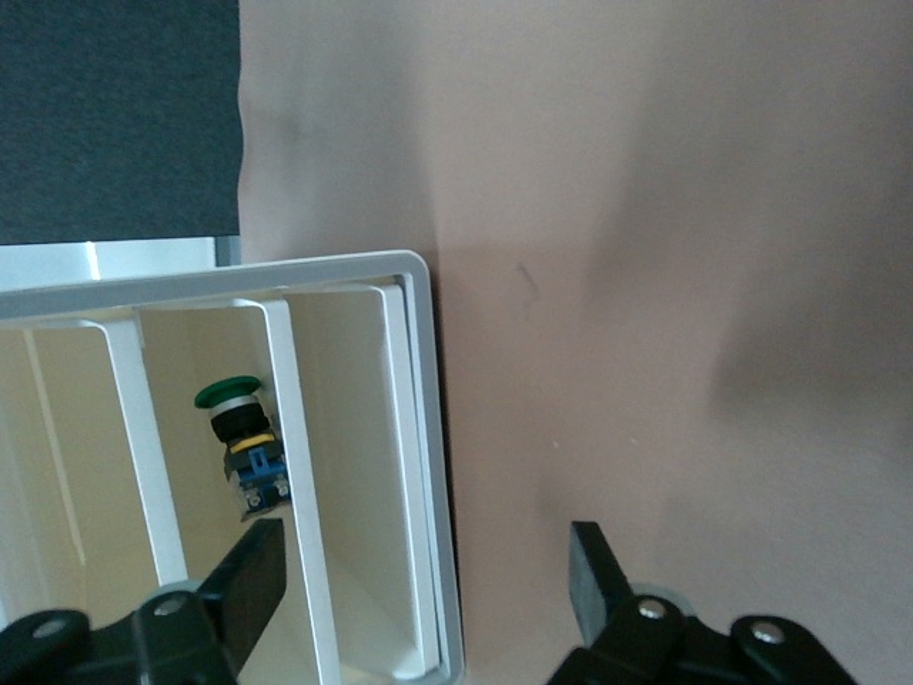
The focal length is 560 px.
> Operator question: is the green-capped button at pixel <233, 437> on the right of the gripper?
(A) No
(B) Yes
(A)
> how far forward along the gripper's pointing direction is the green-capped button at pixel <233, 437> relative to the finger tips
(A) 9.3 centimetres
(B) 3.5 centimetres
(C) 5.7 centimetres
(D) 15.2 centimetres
(D)
